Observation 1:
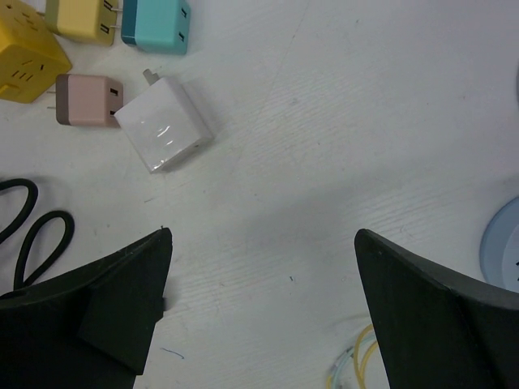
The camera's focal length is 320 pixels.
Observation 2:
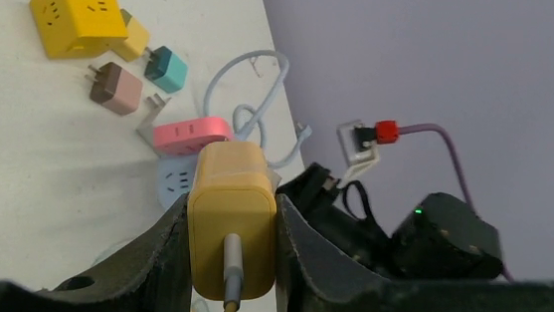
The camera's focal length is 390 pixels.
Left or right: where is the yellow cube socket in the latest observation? left
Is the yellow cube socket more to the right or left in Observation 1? left
